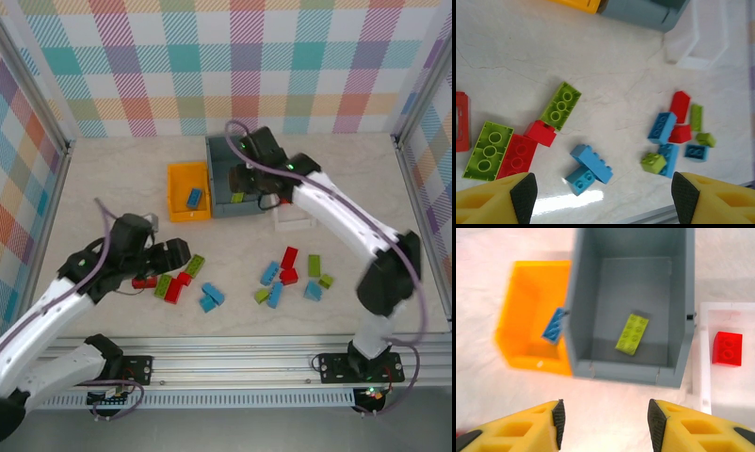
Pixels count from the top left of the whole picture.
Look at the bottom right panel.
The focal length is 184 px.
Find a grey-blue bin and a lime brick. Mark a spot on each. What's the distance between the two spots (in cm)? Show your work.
Grey-blue bin: at (581, 321), depth ≈ 26.4 cm
Lime brick: at (632, 334), depth ≈ 29.7 cm
Offset in the image plane ≈ 8.0 cm
Depth offset = 29.7 − 26.4 = 3.3 cm
Distance = √(offset in the image plane² + depth offset²) = √(8.0² + 3.3²) = 8.7 cm
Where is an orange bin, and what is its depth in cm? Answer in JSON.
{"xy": [526, 321], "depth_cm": 34.3}
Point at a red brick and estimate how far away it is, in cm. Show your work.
Location: (727, 348)
Edges: (726, 364), (729, 332)
Span in pixels = √((729 − 726)² + (364 − 332)²) = 32 px
True span ≈ 4.7 cm
Distance from the camera = focal length × true span ÷ span in pixels = 184 × 4.7 ÷ 32 = 27.0 cm
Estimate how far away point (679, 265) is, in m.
0.25
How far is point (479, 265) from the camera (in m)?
0.43
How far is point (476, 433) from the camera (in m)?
0.06
